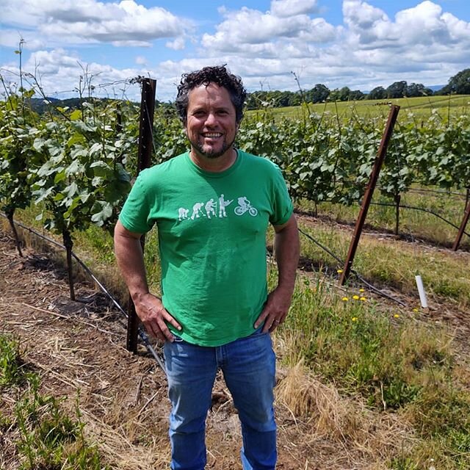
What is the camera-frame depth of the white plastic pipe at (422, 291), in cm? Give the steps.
Opposite edges: (418, 274), (425, 308)
Physical size across the line of sight: about 33.4 cm
Apparent size = sqrt((425 - 418)^2 + (308 - 274)^2) = 35 px
Focal length: about 470 px
Distance = focal length * physical size / apparent size = 470 * 33.4 / 35 = 448.5 cm
